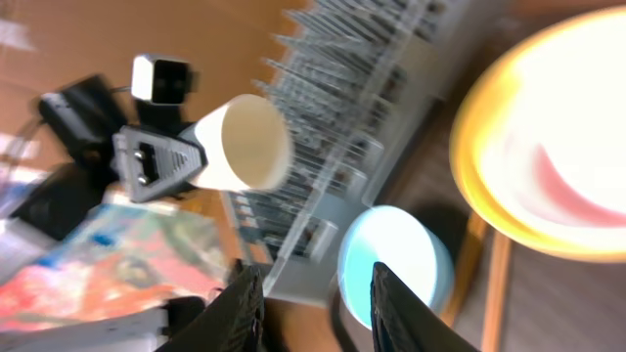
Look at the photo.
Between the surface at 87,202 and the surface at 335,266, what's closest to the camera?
The surface at 87,202
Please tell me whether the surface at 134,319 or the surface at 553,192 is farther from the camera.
The surface at 134,319
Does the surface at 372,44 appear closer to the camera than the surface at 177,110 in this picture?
No
